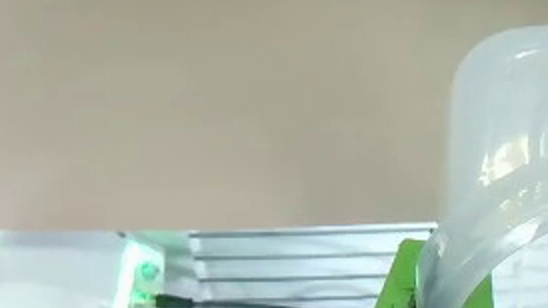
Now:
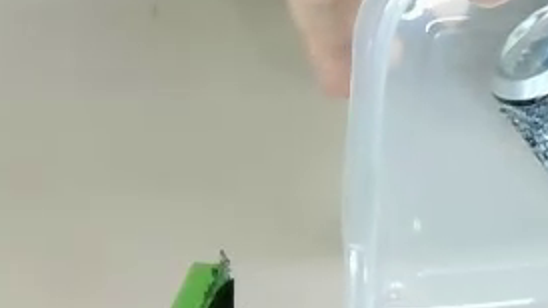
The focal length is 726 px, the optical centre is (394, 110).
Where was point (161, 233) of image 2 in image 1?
out of view
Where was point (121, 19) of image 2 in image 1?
out of view
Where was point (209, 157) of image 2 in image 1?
out of view
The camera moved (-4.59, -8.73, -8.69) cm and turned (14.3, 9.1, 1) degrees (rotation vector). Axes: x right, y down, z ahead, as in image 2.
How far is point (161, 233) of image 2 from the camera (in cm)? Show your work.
Match in image 1: out of view, so can't triangulate
Depth ≈ 39.4 cm
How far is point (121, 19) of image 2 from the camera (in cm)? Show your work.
Match in image 1: out of view, so can't triangulate
Depth ≈ 34.8 cm
